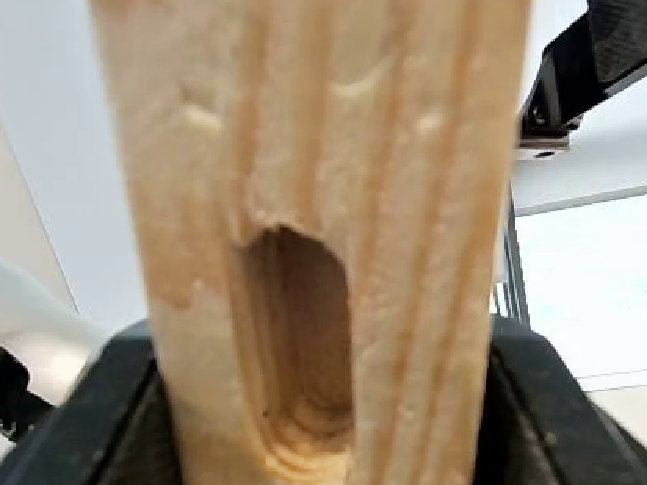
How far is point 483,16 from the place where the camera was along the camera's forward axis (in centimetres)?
4.9

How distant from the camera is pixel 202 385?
6.1 centimetres

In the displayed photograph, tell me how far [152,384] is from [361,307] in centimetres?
3.0

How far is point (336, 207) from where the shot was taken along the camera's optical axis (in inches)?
2.15

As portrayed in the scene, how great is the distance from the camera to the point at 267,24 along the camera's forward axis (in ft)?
0.164

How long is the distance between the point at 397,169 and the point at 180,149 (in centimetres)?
2.5

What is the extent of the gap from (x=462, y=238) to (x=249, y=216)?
0.082 ft

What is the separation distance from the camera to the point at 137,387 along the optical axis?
2.42 inches

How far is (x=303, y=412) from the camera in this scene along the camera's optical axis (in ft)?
0.226

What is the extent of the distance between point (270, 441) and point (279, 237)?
0.029 m

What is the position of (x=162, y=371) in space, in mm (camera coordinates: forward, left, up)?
(63, 22, -17)

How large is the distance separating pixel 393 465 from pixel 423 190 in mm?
35

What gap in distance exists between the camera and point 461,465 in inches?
2.36

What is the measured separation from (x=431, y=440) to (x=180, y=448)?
0.114ft

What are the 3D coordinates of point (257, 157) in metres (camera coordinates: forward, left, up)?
(0.054, 0.007, 0.009)

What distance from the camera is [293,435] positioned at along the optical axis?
0.219 feet

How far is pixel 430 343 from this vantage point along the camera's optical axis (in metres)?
0.056

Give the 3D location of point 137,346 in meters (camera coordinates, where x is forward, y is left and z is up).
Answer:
(0.070, 0.028, -0.016)
